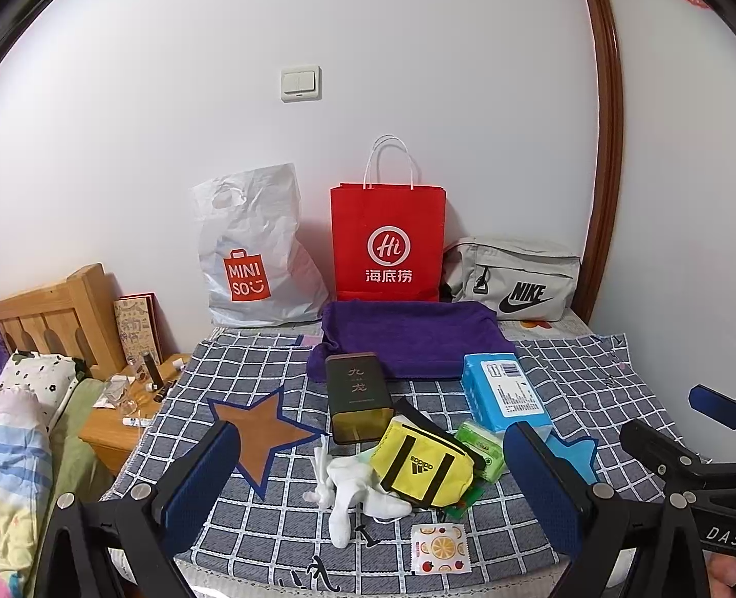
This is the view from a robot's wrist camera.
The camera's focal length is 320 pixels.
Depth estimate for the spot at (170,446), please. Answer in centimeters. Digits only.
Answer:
34.0
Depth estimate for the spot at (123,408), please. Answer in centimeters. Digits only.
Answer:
59.6
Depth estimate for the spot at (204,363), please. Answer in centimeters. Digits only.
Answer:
52.3
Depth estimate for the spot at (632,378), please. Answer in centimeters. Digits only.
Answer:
46.9
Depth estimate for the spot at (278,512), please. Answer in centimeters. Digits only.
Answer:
28.4
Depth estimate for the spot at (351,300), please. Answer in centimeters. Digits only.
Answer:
67.1
